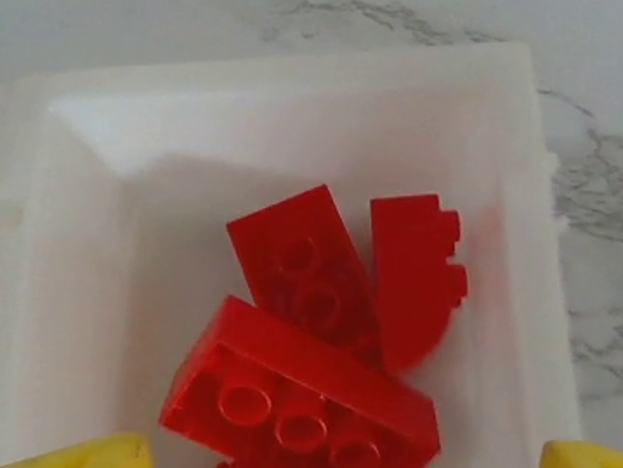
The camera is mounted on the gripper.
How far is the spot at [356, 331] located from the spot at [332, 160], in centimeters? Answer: About 4.7cm
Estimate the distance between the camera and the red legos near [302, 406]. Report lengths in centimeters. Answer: About 16.3cm
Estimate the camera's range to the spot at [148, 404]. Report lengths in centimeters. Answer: About 20.9cm
